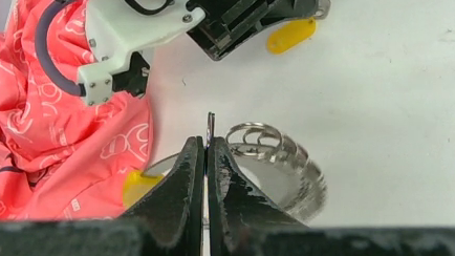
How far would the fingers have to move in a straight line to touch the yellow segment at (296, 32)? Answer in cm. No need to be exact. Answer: 24 cm
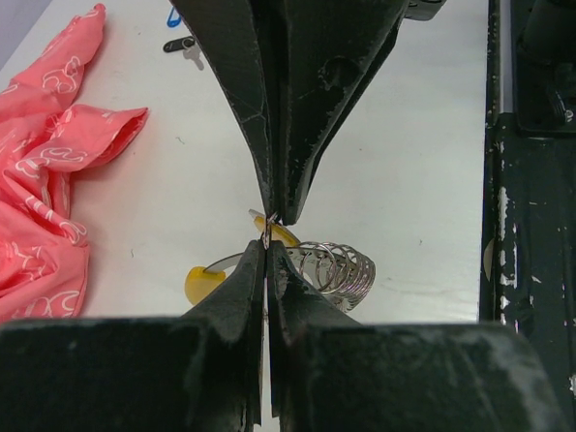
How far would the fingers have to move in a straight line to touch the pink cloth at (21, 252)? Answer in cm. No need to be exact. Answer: 30 cm
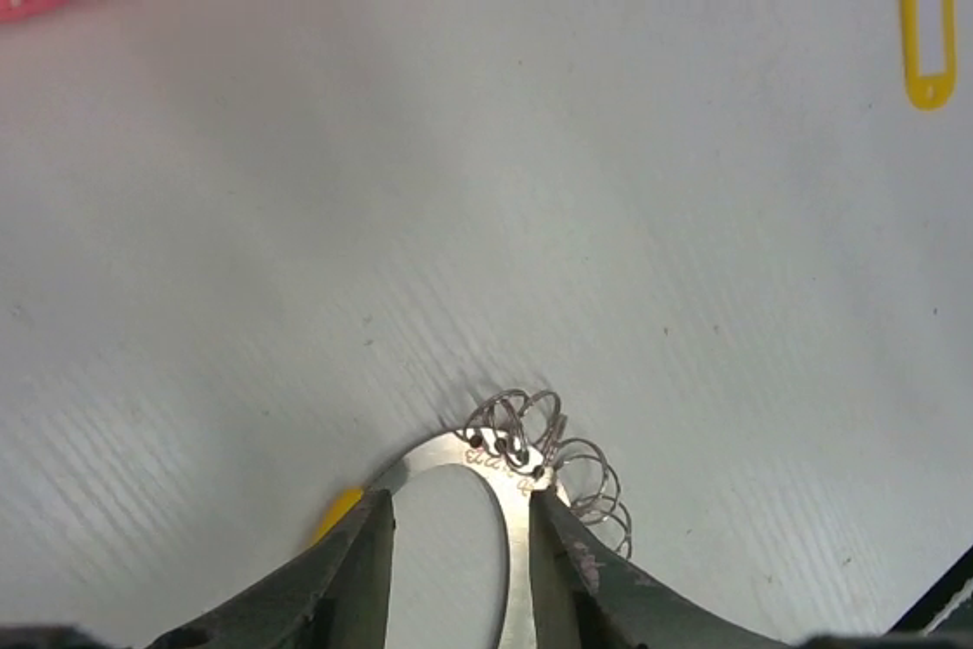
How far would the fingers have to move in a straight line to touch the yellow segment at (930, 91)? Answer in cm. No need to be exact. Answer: 25 cm
